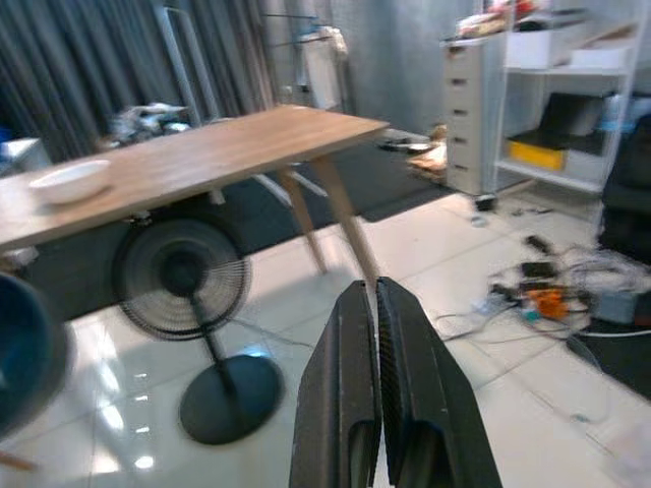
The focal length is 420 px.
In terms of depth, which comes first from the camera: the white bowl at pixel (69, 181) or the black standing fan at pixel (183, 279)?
The white bowl

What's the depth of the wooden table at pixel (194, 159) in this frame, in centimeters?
~88.8 centimeters

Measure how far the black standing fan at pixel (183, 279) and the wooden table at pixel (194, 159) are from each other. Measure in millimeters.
~280 millimeters

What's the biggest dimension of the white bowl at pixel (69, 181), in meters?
~0.150 meters

